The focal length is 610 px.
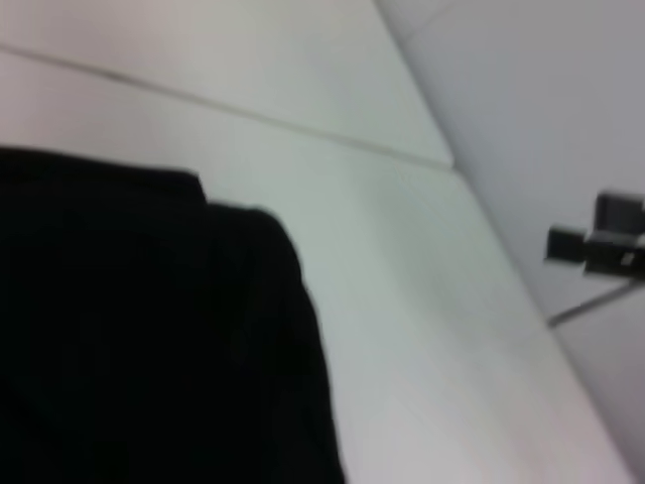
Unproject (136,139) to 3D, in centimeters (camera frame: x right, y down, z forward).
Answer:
(-9.3, -5.5, 32.1)

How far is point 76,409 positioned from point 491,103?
593mm

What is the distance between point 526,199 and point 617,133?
0.356 ft

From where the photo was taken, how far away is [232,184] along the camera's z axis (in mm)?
365

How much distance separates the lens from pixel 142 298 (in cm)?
26.2

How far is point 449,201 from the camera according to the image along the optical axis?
638 millimetres

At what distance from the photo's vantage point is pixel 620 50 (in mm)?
609

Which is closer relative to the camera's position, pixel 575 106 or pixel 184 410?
pixel 184 410

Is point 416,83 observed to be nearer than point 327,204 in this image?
No

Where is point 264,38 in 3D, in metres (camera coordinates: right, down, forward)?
(-0.041, -0.165, 0.493)

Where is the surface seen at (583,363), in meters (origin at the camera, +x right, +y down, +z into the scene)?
(0.278, 0.123, 0.645)

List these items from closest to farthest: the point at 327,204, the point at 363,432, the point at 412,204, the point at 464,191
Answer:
1. the point at 363,432
2. the point at 327,204
3. the point at 412,204
4. the point at 464,191

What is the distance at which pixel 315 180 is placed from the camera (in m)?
0.443

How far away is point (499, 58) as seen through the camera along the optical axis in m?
0.686

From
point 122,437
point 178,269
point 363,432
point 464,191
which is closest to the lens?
point 122,437

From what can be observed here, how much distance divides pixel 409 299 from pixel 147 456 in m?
0.271

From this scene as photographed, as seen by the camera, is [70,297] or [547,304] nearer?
[70,297]

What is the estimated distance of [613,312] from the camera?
2.053 ft

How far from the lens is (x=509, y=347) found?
0.559m

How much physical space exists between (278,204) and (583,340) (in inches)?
16.25

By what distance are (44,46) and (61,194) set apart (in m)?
0.094

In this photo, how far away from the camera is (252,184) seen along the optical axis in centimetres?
38.1

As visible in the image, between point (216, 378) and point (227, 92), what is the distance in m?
0.215
